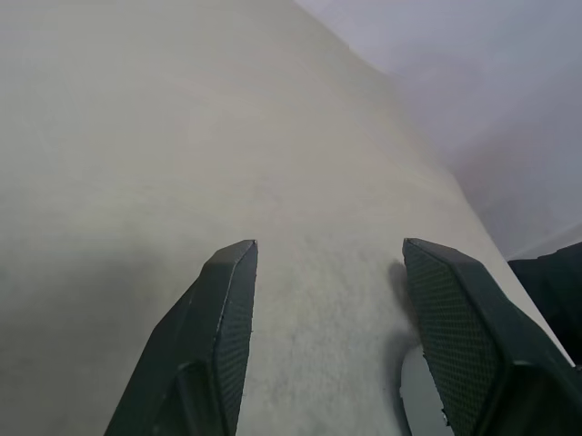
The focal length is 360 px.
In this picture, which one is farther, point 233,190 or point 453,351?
point 233,190

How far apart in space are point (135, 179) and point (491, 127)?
918 millimetres

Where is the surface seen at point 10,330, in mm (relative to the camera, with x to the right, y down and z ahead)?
(-75, 29, 95)

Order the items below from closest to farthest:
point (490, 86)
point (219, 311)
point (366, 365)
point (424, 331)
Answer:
1. point (219, 311)
2. point (424, 331)
3. point (366, 365)
4. point (490, 86)

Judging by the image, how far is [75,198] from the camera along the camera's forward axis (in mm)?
134

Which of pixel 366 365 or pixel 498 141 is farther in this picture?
pixel 498 141

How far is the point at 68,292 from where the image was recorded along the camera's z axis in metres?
0.111

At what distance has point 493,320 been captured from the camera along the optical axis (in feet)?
0.208

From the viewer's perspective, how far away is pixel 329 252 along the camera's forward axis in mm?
232

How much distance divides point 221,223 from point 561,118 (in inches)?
38.30

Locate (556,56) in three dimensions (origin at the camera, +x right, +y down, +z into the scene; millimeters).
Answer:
(610, -378, 818)

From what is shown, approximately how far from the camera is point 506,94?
842mm

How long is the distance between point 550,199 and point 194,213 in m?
0.980

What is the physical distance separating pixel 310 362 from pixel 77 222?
115 mm

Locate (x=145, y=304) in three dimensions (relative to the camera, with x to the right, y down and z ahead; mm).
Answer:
(-52, 30, 125)

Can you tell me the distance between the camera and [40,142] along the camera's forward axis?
5.47 inches

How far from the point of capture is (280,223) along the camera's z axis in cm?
21.4

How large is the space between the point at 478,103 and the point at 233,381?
957mm

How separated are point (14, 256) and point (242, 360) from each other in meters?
0.081

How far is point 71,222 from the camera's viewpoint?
0.417ft

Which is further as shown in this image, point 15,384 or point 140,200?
point 140,200

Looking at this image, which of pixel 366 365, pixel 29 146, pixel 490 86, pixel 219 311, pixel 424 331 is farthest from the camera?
pixel 490 86

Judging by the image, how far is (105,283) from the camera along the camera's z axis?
0.398 feet
